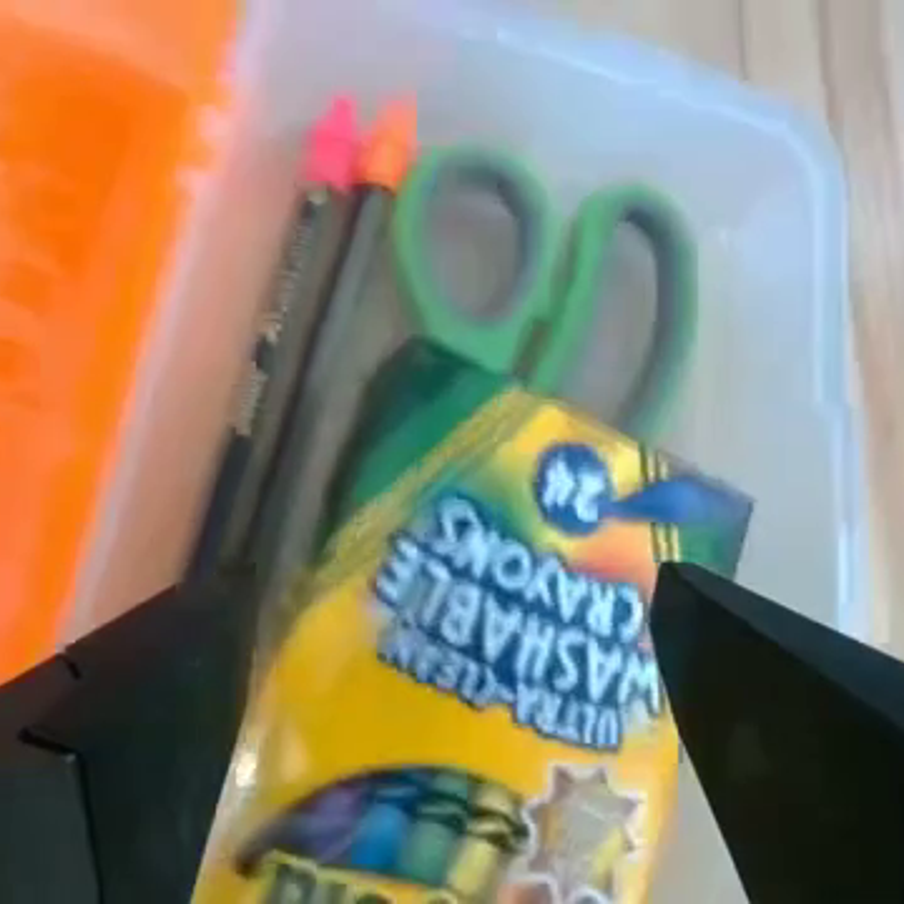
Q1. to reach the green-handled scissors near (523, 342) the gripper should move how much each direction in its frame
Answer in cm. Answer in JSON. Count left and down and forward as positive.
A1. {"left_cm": -2, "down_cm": -2, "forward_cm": 8}

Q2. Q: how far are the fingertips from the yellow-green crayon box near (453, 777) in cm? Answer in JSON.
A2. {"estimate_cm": 3}

